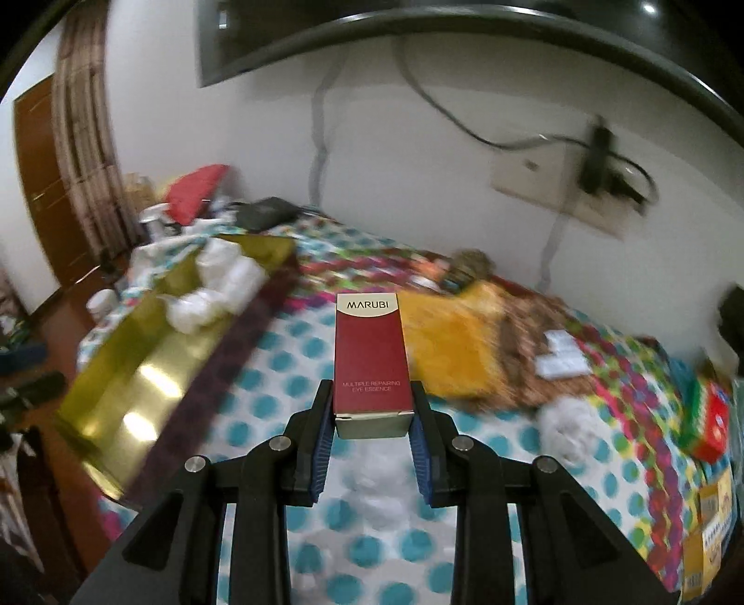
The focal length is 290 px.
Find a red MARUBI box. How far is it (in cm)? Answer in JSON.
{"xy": [370, 359], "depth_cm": 11.0}
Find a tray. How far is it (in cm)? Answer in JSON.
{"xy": [140, 373], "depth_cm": 23.8}
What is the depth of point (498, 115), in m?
0.241
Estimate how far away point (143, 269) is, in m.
0.431
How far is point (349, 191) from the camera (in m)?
0.433
